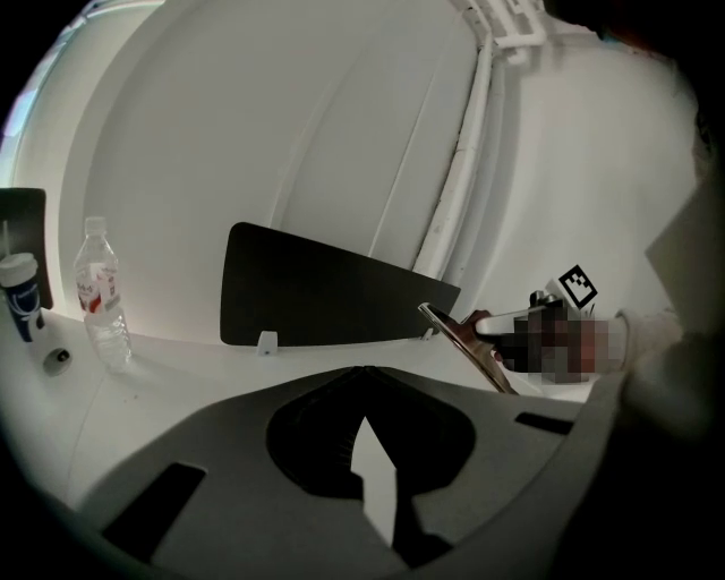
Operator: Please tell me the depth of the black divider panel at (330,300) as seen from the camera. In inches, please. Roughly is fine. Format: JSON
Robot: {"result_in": 15}
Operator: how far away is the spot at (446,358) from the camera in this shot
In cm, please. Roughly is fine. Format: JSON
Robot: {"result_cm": 65}
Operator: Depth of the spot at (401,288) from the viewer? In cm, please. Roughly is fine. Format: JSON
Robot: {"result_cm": 48}
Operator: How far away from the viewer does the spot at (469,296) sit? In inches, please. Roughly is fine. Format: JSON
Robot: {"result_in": 33}
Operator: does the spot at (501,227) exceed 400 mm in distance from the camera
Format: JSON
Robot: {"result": true}
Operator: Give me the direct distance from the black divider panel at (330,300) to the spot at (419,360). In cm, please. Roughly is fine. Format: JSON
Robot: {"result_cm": 40}
